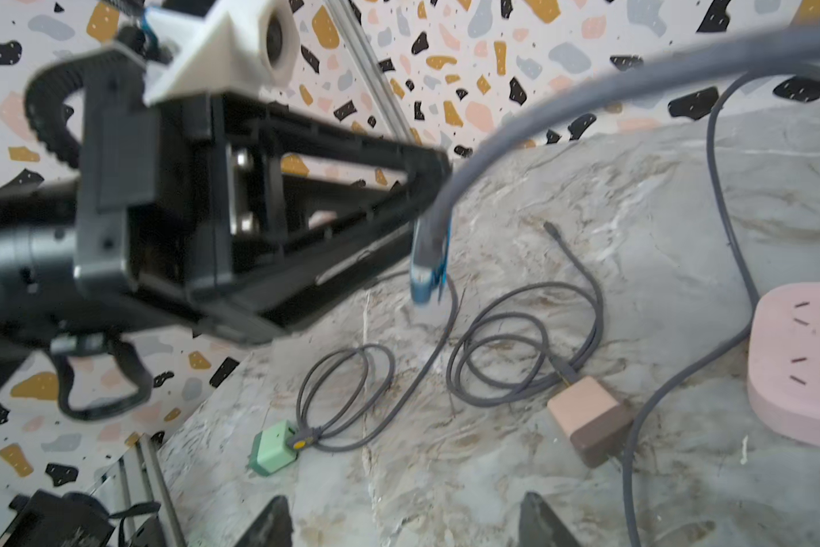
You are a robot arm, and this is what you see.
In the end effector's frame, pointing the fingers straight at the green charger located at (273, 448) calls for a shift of 14.2cm to the left and 23.0cm down.
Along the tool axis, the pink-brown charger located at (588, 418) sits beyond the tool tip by 13.9cm.
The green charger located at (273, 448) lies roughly 35.8cm from the fingertips.
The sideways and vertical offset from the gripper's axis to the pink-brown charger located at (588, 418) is 12.2cm to the right and 10.0cm down.
